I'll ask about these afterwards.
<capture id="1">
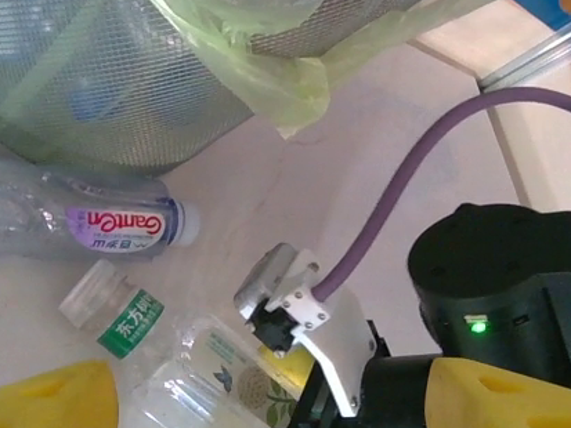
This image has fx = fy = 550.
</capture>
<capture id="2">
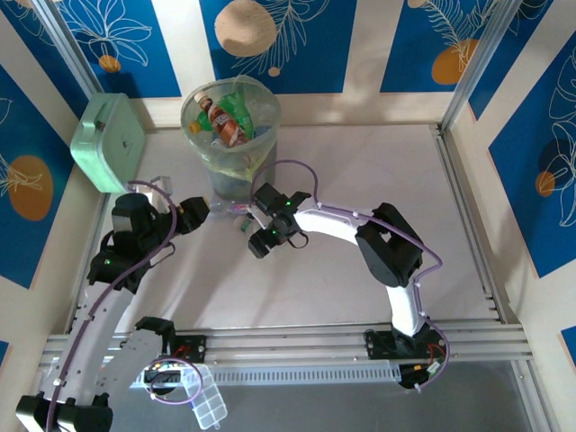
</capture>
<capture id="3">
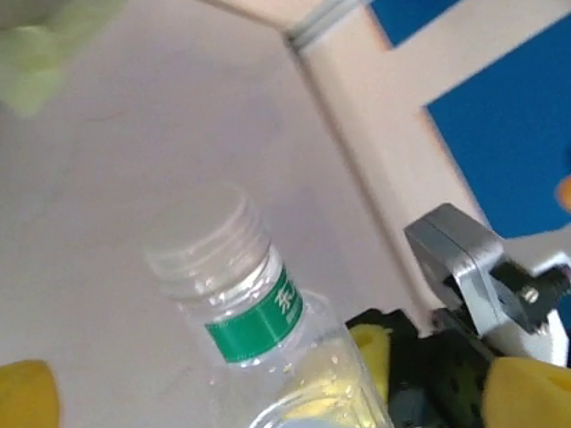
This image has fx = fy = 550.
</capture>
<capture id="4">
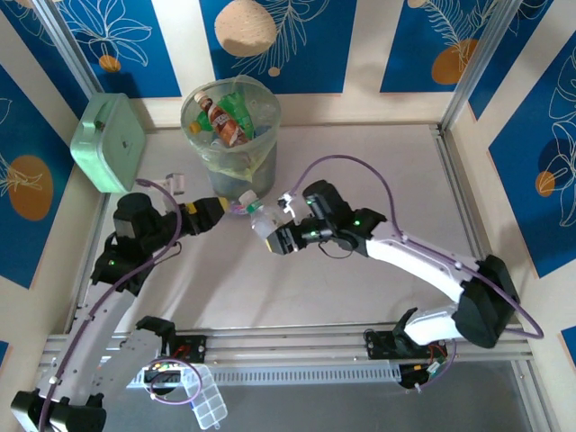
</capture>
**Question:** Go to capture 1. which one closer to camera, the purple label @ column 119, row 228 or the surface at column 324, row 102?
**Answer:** the surface at column 324, row 102

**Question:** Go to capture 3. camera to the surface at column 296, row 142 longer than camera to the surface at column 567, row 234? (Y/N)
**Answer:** Y

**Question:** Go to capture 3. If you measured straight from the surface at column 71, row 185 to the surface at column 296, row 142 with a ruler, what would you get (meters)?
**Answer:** 0.387 m

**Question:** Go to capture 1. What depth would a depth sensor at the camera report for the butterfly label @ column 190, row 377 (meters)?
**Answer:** 0.317 m

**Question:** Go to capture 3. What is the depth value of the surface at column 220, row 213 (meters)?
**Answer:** 0.165 m

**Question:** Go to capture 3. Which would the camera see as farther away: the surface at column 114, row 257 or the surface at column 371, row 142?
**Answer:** the surface at column 371, row 142

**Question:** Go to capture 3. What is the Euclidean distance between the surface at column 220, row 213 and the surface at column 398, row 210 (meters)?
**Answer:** 0.759 m

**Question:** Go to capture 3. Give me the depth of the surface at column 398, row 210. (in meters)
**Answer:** 0.895 m

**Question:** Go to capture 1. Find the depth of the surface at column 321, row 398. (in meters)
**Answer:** 0.269 m

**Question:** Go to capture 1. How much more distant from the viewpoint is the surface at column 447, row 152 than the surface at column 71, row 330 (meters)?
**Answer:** 0.414 m

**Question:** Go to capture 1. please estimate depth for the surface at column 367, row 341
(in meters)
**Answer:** 0.275 m

